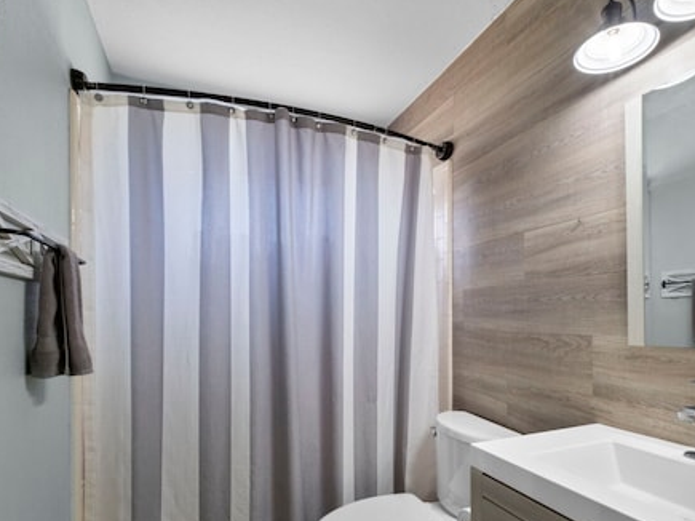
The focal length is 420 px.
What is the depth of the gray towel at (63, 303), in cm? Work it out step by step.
Opposite edges: (52, 245), (61, 376)
Real size ~ 32.6 cm
Size in pixels = sqrt((61 - 52)**2 + (376 - 245)**2) = 131 px
Distance = focal length * real size / size in pixels = 420 * 32.6 / 131 = 104.5 cm
